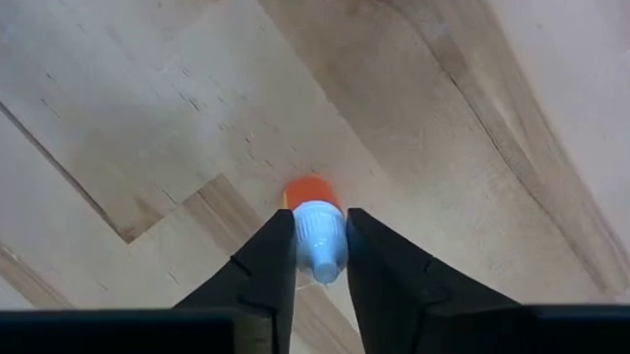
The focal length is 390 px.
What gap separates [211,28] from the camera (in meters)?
0.12

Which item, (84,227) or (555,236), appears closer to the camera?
(84,227)

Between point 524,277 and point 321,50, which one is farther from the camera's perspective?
point 524,277

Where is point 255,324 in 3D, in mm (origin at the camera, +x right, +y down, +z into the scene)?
(-7, 18, 47)

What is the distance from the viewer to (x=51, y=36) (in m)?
0.12

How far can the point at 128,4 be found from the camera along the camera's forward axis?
0.386 feet

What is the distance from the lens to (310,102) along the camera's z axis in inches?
5.19

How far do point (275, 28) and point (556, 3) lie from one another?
93mm

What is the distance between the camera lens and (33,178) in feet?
0.42

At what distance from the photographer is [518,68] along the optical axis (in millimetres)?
136

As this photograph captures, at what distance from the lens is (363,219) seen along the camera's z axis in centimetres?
9.9

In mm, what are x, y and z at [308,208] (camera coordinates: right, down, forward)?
(-2, 9, 110)

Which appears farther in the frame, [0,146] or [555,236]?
[555,236]

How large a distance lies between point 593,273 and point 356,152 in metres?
0.11

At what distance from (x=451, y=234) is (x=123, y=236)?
0.12 meters

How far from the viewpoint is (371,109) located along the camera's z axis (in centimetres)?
13.5

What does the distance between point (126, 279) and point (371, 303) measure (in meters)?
0.10
